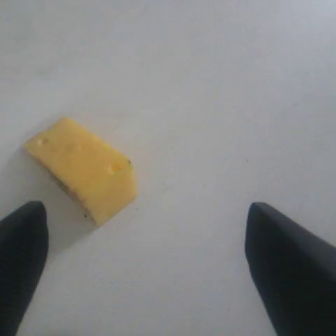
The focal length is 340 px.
Please say distance from gripper finger tip until the yellow sponge seen at (83, 170). In inches, please. roughly 3.1 in
